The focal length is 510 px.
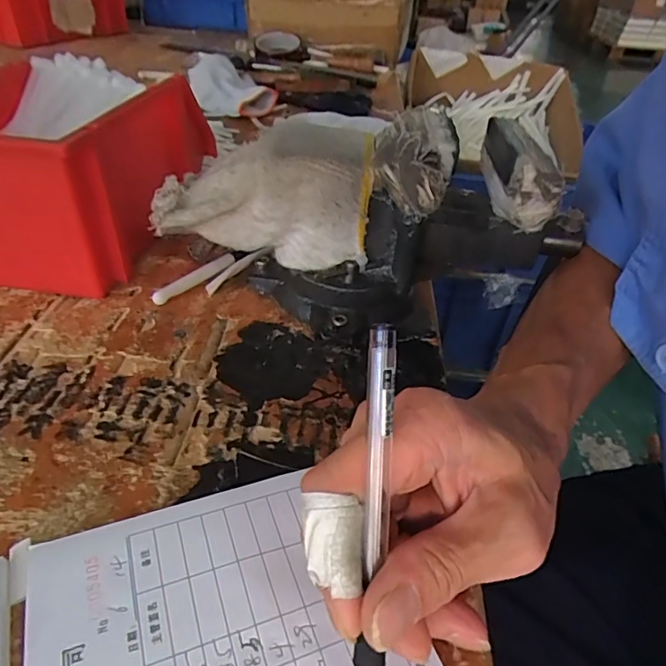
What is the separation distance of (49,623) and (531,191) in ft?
1.00

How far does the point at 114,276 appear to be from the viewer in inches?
14.53

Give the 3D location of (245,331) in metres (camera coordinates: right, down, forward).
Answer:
(-0.059, -0.001, 0.348)

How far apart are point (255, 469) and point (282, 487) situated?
2.2 centimetres

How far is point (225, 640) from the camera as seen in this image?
0.19m

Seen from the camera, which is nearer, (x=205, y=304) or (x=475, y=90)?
(x=205, y=304)

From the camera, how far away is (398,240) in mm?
340

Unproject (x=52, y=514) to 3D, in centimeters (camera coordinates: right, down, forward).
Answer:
(-12.9, 8.3, 23.6)

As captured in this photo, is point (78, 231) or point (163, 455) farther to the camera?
point (78, 231)

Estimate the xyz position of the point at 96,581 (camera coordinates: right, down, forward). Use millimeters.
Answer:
(-93, 98, 202)

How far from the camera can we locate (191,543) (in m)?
0.22

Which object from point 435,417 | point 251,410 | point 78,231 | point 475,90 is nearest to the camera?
point 435,417

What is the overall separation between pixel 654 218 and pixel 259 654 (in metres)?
0.29

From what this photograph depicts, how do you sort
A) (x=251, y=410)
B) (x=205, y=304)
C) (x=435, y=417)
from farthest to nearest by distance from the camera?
(x=205, y=304), (x=251, y=410), (x=435, y=417)

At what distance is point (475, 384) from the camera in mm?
1149

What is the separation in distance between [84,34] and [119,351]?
4.561ft

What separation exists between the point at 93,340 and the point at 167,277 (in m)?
0.08

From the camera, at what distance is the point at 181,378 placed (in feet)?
1.01

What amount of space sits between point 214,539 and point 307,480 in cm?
7.5

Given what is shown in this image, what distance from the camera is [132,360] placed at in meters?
0.32

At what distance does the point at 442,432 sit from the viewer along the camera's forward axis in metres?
0.18

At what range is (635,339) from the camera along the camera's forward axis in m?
0.30

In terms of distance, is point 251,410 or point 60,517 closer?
point 60,517
